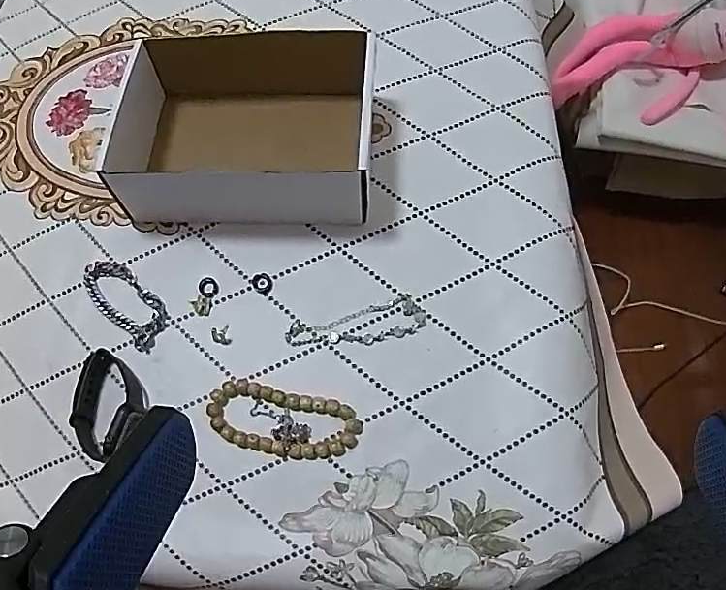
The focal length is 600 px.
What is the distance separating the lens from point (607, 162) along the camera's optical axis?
81.2 centimetres

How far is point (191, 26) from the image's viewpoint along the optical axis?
0.493 meters

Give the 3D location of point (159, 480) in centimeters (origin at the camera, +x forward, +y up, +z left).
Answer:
(10.0, -3.3, 3.7)

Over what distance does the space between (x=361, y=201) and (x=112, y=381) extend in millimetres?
211

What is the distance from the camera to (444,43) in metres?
0.480

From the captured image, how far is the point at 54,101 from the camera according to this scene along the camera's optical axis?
1.539 ft

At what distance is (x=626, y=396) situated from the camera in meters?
0.432

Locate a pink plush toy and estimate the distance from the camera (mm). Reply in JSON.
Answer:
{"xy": [702, 43], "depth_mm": 732}

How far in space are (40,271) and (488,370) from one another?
33.8 centimetres

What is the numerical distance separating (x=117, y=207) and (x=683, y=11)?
0.908 m

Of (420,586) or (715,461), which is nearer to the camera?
(715,461)

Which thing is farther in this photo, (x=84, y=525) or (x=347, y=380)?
(x=347, y=380)

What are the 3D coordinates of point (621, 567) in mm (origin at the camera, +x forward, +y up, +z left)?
(334, -182, -161)

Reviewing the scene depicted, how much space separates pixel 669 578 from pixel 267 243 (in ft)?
1.150

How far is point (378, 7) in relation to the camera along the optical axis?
49.7 cm

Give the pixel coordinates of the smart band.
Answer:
(106, 407)

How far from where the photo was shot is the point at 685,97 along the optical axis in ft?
2.505

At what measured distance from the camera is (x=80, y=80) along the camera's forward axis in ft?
1.560

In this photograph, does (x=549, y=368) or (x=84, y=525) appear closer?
(x=84, y=525)
